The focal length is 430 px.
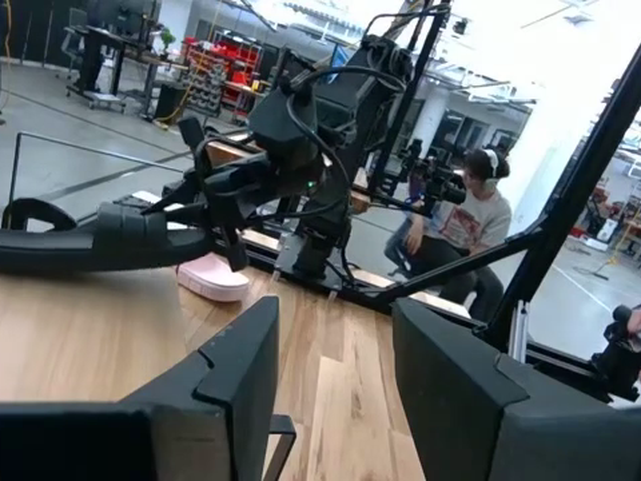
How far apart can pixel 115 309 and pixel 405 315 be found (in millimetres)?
438

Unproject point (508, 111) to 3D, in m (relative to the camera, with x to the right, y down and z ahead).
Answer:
(1.952, -1.344, 4.584)

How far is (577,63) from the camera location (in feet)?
14.43

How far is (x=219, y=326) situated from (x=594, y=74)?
16.513ft

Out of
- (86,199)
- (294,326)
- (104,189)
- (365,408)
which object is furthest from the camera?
(104,189)

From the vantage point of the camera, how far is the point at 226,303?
25.07 inches

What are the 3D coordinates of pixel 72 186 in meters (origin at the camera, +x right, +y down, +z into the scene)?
(-1.812, -0.396, 3.079)

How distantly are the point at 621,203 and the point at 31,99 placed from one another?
6.48 metres

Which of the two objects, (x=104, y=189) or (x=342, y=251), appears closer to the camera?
(x=342, y=251)

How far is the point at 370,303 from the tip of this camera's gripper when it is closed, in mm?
708

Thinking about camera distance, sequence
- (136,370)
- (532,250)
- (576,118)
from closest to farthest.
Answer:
(136,370)
(532,250)
(576,118)

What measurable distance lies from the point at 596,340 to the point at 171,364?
3.66 meters

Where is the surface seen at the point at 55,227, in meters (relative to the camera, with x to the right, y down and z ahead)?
(-0.396, -0.019, 0.627)

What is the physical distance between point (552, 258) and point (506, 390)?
0.79m

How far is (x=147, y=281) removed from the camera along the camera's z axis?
528mm

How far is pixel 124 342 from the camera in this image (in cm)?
41.2

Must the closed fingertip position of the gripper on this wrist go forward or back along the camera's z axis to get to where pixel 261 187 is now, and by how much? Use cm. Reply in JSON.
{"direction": "forward", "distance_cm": 37.9}

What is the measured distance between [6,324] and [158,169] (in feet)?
12.97

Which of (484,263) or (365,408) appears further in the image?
(484,263)

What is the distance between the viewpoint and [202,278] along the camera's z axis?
61.8 cm

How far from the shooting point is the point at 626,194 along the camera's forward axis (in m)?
4.54

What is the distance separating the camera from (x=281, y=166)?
479 millimetres

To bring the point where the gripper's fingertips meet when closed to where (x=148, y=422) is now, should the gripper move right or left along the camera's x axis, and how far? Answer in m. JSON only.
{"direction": "left", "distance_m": 0.021}

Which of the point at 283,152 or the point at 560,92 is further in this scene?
the point at 560,92

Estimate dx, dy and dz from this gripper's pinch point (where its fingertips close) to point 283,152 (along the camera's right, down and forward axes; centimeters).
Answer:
(-4.5, -11.2, 34.7)

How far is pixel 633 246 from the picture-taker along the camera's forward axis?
14.993 feet

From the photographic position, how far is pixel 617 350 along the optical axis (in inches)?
33.20
